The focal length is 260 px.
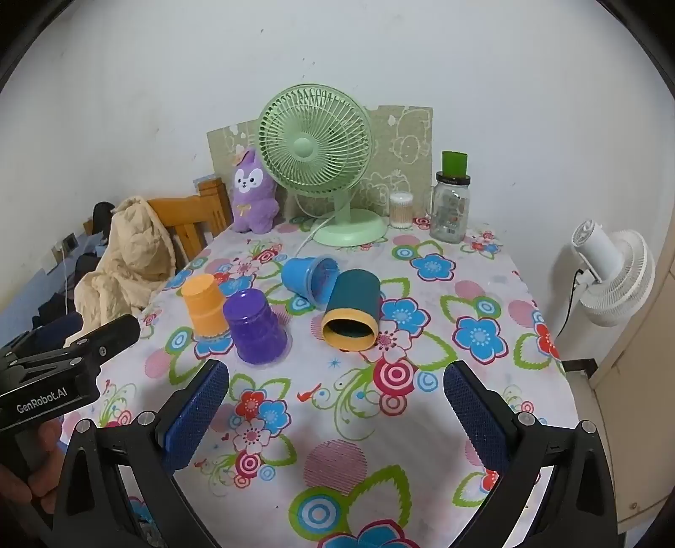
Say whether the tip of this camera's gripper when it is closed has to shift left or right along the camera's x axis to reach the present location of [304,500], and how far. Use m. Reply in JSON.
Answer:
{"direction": "left", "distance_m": 0.029}

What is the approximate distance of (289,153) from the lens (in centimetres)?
39.5

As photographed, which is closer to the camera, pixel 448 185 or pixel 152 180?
pixel 448 185

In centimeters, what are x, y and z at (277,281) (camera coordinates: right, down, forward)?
(-10.2, -1.2, 44.9)

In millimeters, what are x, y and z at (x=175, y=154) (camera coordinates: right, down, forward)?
(-500, -418, 621)

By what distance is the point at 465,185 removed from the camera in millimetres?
430

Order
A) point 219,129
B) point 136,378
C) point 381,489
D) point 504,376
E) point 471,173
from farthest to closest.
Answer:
1. point 219,129
2. point 471,173
3. point 136,378
4. point 504,376
5. point 381,489

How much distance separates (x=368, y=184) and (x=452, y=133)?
25.0cm

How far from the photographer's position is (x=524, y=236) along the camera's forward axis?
0.58 meters

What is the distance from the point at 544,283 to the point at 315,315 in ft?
2.49

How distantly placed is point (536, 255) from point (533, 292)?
140 millimetres

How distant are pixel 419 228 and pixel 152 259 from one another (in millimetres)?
791

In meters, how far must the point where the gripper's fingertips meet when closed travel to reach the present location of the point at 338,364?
0.18

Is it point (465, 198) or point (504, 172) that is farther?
point (504, 172)

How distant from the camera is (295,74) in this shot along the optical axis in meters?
0.46

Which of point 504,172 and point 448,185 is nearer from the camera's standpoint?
point 448,185

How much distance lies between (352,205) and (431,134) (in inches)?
10.78

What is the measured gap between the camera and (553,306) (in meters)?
0.68

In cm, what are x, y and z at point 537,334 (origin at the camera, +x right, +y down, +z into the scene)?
(29.0, 6.6, 28.5)

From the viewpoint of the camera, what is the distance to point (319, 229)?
1.834ft

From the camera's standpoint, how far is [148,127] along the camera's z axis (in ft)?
1.84

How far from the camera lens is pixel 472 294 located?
0.37m

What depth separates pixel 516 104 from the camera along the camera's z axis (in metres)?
0.39

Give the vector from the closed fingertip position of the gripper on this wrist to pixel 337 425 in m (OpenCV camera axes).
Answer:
(0.001, 0.101, 0.106)

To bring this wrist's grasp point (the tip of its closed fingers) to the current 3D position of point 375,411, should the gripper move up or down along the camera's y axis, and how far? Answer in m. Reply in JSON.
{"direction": "down", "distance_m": 0.090}

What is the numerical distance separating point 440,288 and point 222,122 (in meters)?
0.68

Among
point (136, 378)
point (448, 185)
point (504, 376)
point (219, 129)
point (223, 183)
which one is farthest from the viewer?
point (223, 183)
